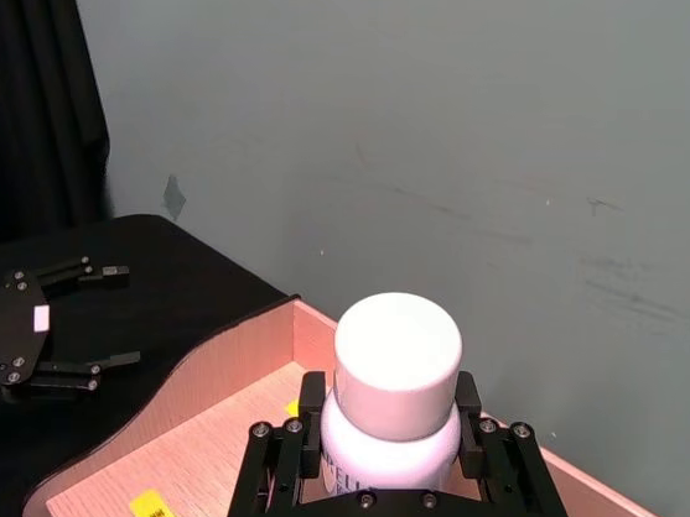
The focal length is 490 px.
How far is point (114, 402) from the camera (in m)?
0.43
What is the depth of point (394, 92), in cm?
42.5
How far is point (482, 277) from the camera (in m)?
0.42
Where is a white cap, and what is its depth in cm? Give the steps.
Position in the image: (397, 341)
Endpoints: (398, 293), (398, 440)
Size in pixels = 440 - 293 = 147 px
Real size ≈ 3.9 cm
Distance from the camera = focal length × real size / size in pixels = 490 × 3.9 / 147 = 13.0 cm
